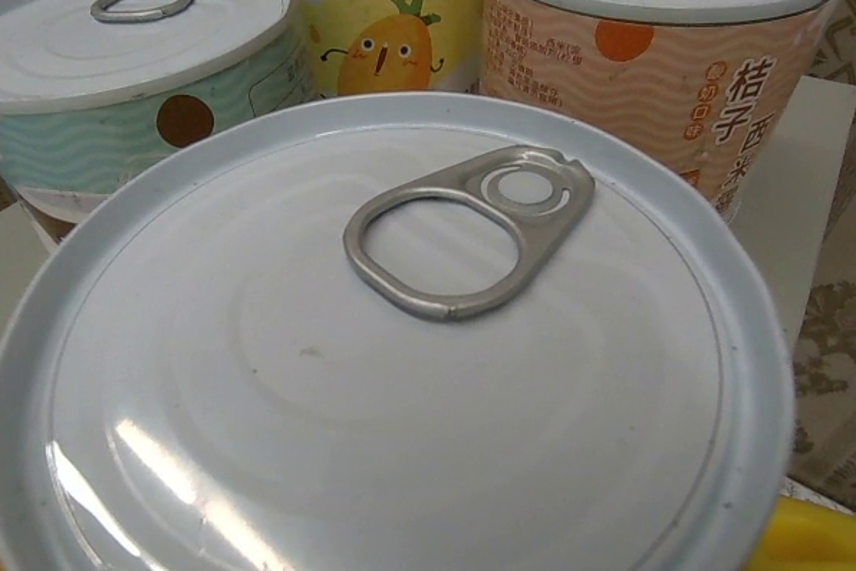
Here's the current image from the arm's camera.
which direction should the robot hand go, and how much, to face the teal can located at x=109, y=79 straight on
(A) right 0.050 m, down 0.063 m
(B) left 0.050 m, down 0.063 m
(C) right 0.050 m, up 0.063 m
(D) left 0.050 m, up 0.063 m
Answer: D
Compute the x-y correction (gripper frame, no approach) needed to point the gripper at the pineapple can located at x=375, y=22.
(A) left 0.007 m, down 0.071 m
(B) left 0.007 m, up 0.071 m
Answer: B
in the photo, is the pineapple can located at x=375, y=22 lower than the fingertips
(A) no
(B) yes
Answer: A
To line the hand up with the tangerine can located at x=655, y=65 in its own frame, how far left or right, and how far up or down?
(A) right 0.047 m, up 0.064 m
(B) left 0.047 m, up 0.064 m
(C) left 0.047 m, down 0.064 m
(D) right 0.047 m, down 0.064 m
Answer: A
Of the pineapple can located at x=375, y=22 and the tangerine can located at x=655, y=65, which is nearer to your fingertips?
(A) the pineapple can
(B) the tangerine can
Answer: B
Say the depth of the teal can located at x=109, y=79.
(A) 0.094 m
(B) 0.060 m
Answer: A
